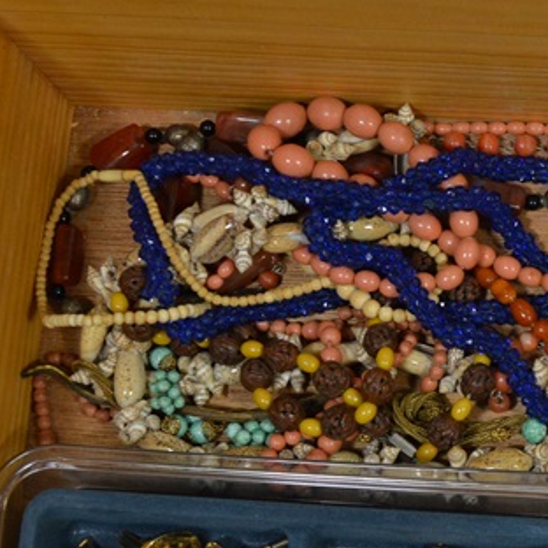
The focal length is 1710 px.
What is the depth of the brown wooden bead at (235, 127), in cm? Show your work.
Opposite edges: (214, 119), (262, 119)
Actual size ≈ 1.8 cm
Size in pixels = 262 − 214 = 48 px
Depth = focal length × actual size / size in pixels = 1710 × 1.8 / 48 = 64.1 cm
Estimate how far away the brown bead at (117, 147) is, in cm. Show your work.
Opposite edges: (90, 164), (148, 139)
Actual size ≈ 2.2 cm
Size in pixels = √((148 − 90)² + (164 − 139)²) = 63 px
Depth = focal length × actual size / size in pixels = 1710 × 2.2 / 63 = 59.7 cm
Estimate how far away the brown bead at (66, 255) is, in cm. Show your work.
Opposite edges: (72, 223), (63, 289)
Actual size ≈ 2.5 cm
Size in pixels = √((72 − 63)² + (289 − 223)²) = 67 px
Depth = focal length × actual size / size in pixels = 1710 × 2.5 / 67 = 63.8 cm
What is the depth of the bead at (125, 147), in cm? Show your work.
Opposite edges: (89, 164), (149, 139)
Actual size ≈ 2.3 cm
Size in pixels = √((149 − 89)² + (164 − 139)²) = 65 px
Depth = focal length × actual size / size in pixels = 1710 × 2.3 / 65 = 60.5 cm
